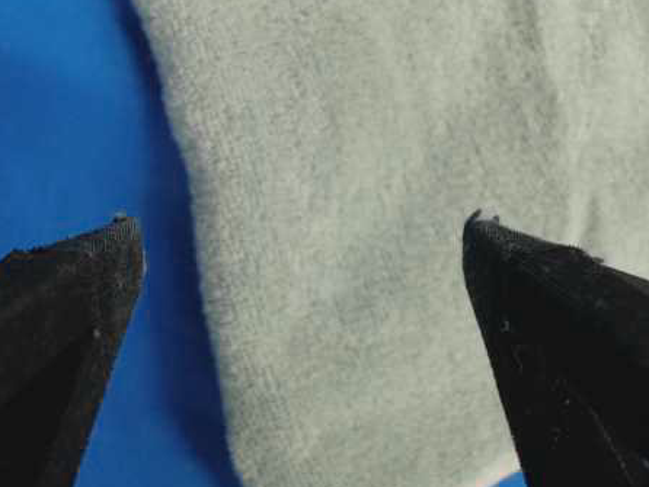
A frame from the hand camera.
Input: In this picture, how far from the camera is the surface at [502, 396]? Answer in a sentence.
Output: In this image, the depth of the surface at [502, 396] is roughly 14.6 centimetres.
Input: Depth reading at the surface at [230, 111]? Answer in a sentence.
Output: In this image, the depth of the surface at [230, 111] is roughly 24.4 centimetres.
Input: 5.3 centimetres: is the surface at [25, 276] farther than that from the camera?
Output: yes
